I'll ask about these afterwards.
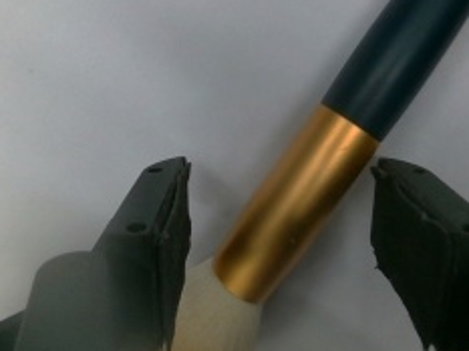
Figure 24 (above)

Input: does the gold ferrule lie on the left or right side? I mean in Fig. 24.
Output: Right
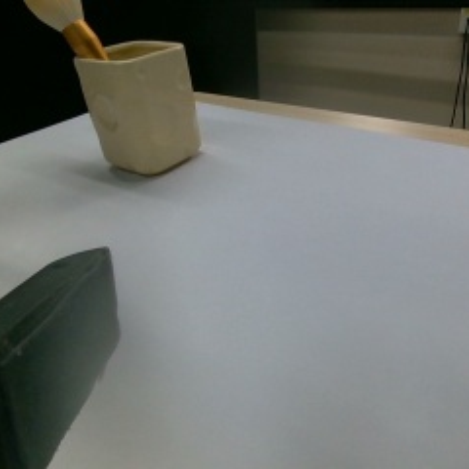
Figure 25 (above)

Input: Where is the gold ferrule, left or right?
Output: Left
